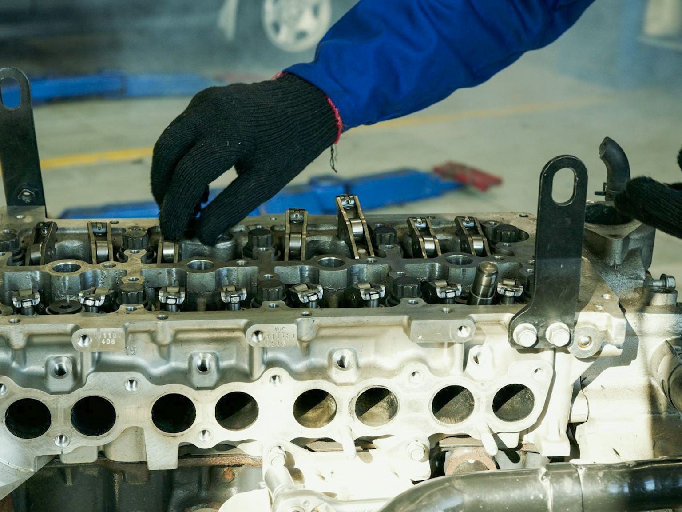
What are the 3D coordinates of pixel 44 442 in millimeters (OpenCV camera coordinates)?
(-404, 253, 1180)

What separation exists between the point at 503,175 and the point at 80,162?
2642 millimetres

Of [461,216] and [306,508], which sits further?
[461,216]

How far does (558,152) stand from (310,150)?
185 inches

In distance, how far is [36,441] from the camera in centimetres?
118

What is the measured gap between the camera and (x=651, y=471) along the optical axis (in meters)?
1.04

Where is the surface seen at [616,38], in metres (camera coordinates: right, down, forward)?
(2.62, -2.07, 8.40)

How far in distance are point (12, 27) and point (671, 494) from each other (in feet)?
21.8

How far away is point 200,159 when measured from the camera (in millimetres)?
1426

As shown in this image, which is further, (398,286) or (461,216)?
(461,216)

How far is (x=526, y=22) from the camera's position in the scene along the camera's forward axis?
1825mm

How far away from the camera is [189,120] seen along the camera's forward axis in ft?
4.78

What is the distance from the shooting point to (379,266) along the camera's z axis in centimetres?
138

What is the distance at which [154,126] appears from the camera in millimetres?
6199

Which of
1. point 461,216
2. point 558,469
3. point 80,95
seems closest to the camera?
point 558,469

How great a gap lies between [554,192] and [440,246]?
12.6 feet

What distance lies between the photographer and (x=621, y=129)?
651 centimetres

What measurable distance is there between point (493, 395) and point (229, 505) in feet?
1.33

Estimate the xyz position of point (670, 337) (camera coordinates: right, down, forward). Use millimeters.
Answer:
(486, 120, 1304)

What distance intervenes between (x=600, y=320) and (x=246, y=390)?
50cm

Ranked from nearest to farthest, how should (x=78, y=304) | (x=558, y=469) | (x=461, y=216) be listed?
(x=558, y=469)
(x=78, y=304)
(x=461, y=216)

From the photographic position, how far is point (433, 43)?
1.73 meters

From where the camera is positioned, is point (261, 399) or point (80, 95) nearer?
point (261, 399)
